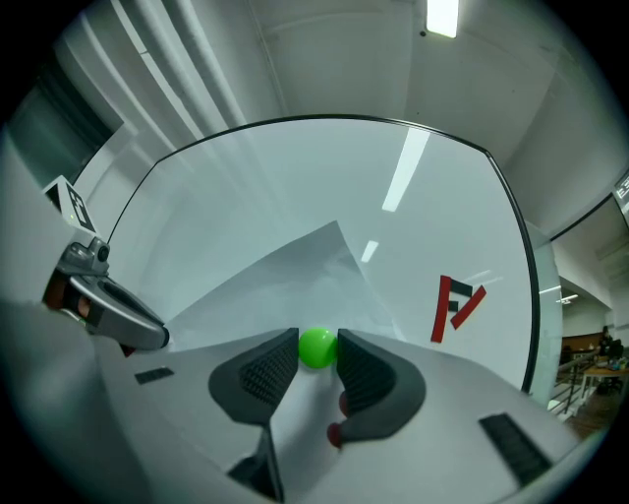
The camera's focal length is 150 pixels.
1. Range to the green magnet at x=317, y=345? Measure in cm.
The depth is 10.2 cm.
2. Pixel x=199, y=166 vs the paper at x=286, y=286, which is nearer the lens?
The paper at x=286, y=286 is in front.
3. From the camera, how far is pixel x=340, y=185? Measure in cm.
The camera is 15.8 cm from pixel x=340, y=185.
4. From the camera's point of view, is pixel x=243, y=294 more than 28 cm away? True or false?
False.
